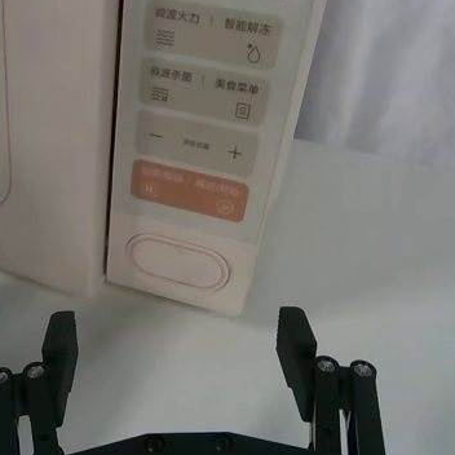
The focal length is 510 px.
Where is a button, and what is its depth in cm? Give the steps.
Position in the image: (219, 149)
Opposite edges: (135, 130), (255, 157)
Apparent span = √((255 - 135)² + (157 - 130)²) = 123 px
Real span ≈ 5.8 cm
Depth = focal length · real span / apparent span = 510 · 5.8 / 123 = 24.0 cm
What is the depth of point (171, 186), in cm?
25.3
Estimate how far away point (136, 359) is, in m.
0.269
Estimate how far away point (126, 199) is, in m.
0.266
